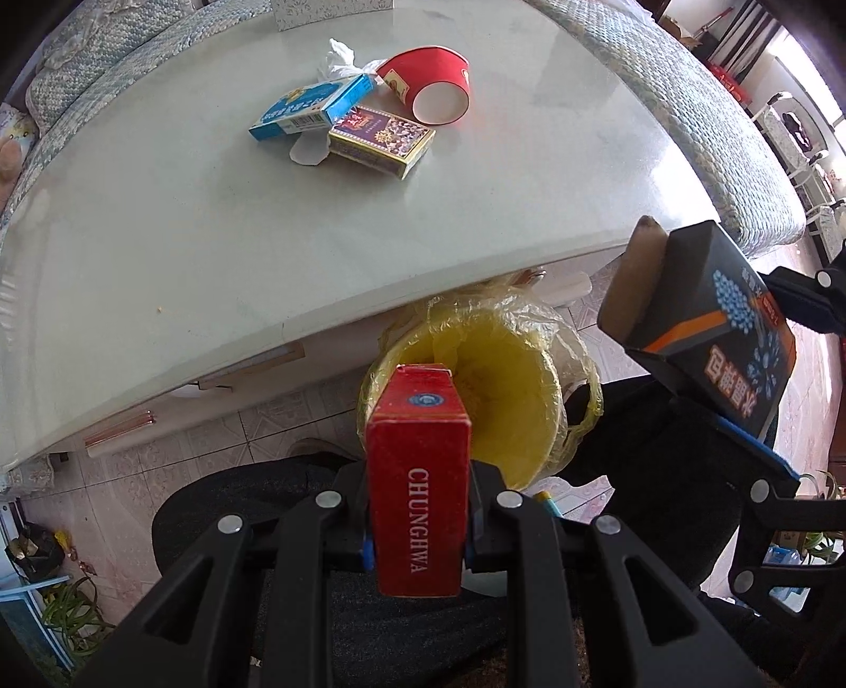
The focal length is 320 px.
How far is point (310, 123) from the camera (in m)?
0.197
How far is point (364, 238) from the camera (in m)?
0.234
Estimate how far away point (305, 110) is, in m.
0.185
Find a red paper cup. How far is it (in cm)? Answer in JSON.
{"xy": [430, 80], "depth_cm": 19.5}
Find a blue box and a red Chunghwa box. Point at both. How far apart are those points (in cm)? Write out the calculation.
Blue box: at (315, 106), depth ≈ 18.2 cm
Red Chunghwa box: at (418, 426), depth ≈ 7.0 cm
Difference across the image ≈ 21.9 cm
Depth difference = 18.2 - 7.0 = 11.2 cm
Total distance = √(difference across the image² + depth difference²) = √(21.9² + 11.2²) = 24.6 cm
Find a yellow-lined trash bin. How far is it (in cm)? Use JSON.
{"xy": [512, 354], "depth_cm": 42.5}
